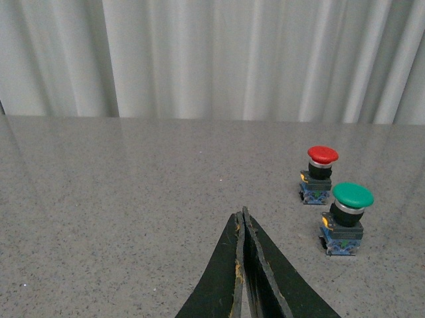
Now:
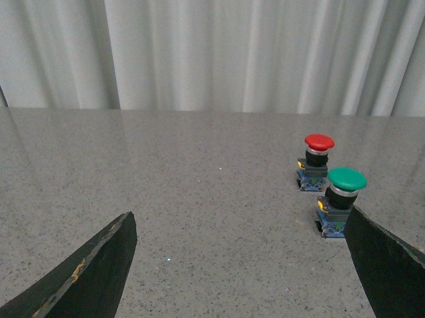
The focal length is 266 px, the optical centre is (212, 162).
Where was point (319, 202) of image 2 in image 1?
[324, 218]
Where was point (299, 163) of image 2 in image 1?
[302, 175]
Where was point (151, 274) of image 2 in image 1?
[148, 296]
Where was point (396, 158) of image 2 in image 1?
[400, 169]
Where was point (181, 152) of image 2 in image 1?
[181, 163]
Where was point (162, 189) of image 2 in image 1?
[161, 203]
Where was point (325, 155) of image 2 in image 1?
[329, 168]
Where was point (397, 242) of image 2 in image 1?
on the gripper
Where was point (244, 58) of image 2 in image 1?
[244, 66]
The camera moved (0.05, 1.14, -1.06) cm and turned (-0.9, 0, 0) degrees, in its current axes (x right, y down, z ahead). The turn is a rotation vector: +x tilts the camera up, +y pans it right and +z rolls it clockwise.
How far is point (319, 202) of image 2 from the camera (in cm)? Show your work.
Same point in image 1: (324, 218)
Lens distortion: small
Without the rotation = (324, 218) rotated by (0.9, 0, 0) degrees = (324, 214)
Disparity in y = 214 - 202 = 12 px
Pixels from centre = 214 - 162 = 52 px
Depth = (focal length · move down - pixels from centre · move ahead) / disparity = (266 · 1.14 - 52 · (-1.06)) / 12 = (303.24 - (-55.12)) / 12 = 358.36 / 12 = 29.9 cm
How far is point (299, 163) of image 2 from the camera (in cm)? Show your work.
Same point in image 1: (302, 175)
Lens distortion: small
Without the rotation = (302, 175) rotated by (0.9, 0, 0) degrees = (302, 171)
Disparity in y = 171 - 163 = 8 px, too small to triangulate
Depth ≈ 37.8 cm
